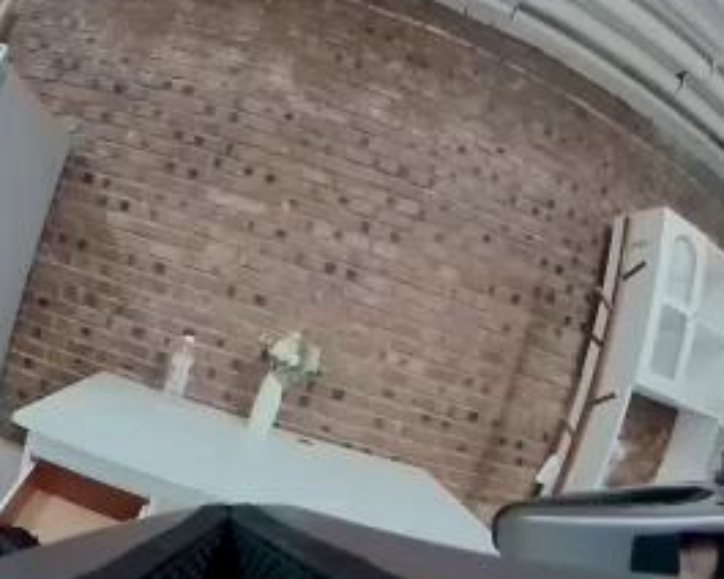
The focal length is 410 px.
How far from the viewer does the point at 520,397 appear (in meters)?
1.64

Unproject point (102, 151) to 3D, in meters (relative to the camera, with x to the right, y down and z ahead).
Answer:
(-0.847, -0.491, 1.177)

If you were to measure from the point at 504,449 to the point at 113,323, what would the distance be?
1525 millimetres

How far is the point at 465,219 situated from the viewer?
1578 millimetres

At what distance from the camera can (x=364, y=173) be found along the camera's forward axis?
1.46 meters

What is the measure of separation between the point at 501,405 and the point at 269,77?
4.838ft

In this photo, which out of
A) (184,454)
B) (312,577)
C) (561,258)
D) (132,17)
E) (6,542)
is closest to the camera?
(312,577)

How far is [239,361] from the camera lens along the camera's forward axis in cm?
130.7

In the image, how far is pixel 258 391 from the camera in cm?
132.4

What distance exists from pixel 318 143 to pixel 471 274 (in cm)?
72.0

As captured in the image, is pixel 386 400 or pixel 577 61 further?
pixel 577 61

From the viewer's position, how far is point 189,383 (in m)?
1.25

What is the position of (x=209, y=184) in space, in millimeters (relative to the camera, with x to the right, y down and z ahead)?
(-491, -359, 1291)

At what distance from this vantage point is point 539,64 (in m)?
1.75

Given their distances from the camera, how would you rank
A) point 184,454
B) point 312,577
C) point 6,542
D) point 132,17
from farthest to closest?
1. point 132,17
2. point 184,454
3. point 6,542
4. point 312,577

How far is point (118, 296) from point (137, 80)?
78.1cm

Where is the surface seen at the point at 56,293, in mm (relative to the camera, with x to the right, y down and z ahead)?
(-995, 7, 1113)

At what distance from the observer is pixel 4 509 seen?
54.4cm

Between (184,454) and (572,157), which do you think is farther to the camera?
(572,157)

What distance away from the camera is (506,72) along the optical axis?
1.68 m

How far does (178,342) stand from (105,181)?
24.12 inches

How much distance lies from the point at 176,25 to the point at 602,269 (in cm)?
194.9

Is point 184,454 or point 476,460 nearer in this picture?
point 184,454
